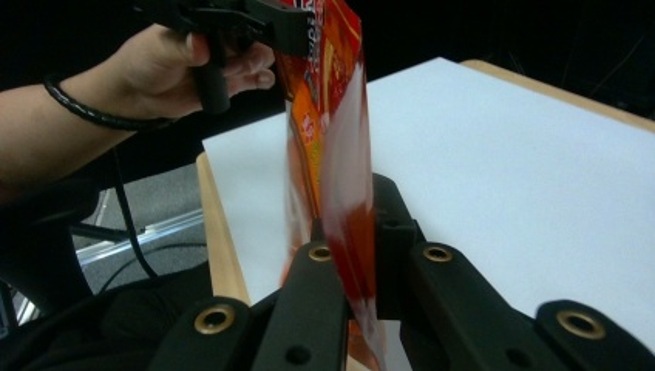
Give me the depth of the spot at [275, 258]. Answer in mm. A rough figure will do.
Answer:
354
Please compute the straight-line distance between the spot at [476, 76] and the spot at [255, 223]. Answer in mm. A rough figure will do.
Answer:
463
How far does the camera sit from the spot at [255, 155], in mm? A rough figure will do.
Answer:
522
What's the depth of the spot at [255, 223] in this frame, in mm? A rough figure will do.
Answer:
402
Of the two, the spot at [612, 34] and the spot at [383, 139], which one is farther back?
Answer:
spot at [612, 34]
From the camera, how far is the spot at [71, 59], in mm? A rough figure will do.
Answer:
1027
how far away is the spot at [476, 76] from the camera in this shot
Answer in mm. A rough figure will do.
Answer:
591
